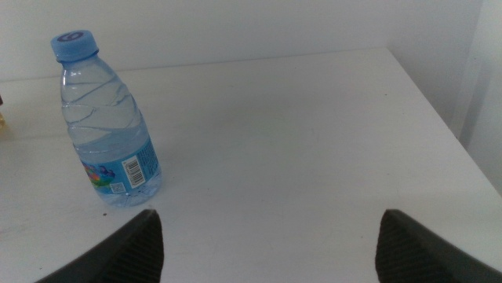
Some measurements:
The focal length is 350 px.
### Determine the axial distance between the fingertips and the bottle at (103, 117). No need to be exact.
Approx. 7 inches.

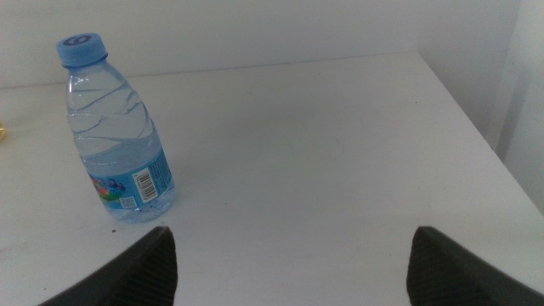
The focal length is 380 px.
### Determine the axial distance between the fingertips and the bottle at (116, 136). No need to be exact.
Approx. 7 inches.

